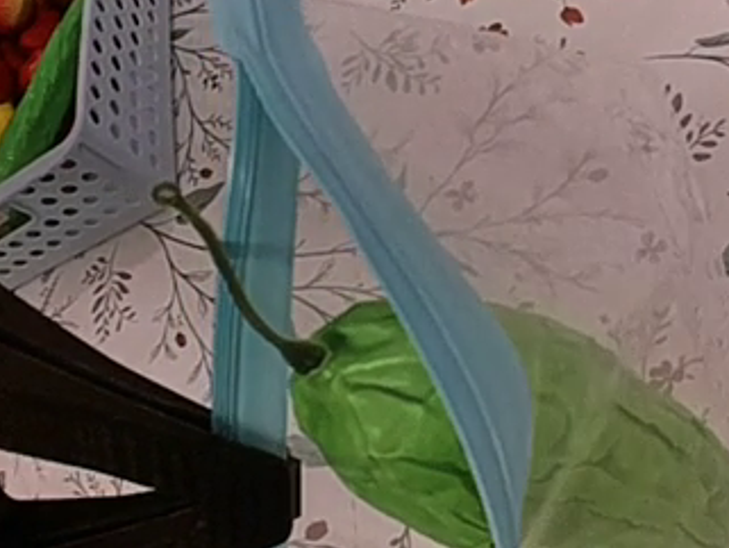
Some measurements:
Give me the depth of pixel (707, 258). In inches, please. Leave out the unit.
10.4
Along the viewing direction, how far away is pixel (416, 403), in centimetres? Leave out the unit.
10.3
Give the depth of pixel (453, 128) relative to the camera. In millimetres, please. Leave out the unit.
333
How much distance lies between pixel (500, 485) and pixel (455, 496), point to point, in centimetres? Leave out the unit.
1.8
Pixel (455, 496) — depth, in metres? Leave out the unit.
0.106
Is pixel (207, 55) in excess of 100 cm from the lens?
No.
